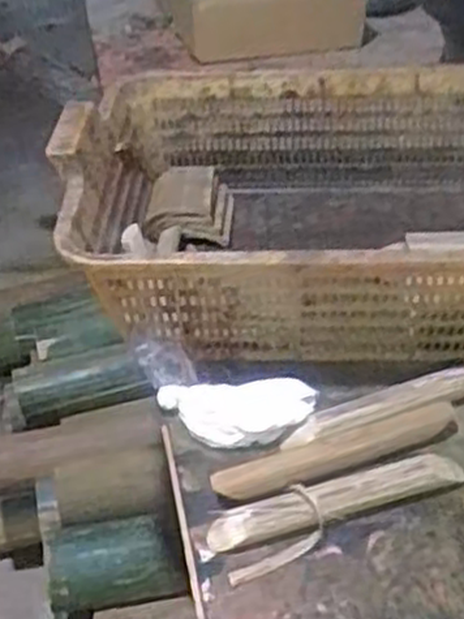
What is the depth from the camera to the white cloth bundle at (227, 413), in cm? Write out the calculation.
Edge pixels: (158, 406), (317, 397)
True size parallel to the image plane ~ 10.0 cm
Apparent size = sqrt((317 - 158)**2 + (406 - 397)**2) = 159 px
Focal length ~ 890 px
Distance = focal length * true size / apparent size = 890 * 10.0 / 159 = 56.0 cm
